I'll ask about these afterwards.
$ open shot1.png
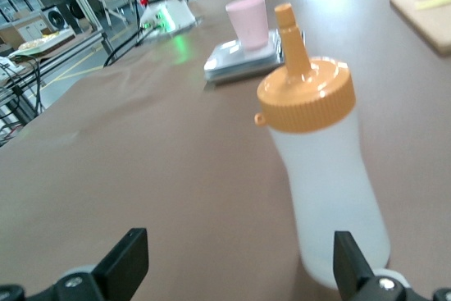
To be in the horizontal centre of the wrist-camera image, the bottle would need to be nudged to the left.
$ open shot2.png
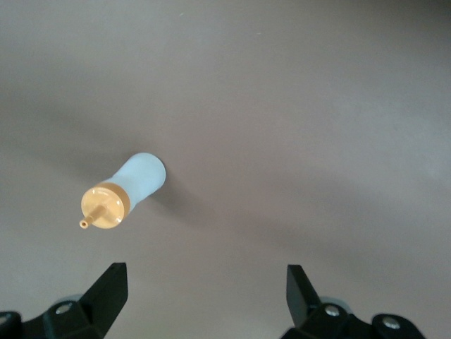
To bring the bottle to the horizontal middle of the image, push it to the right.
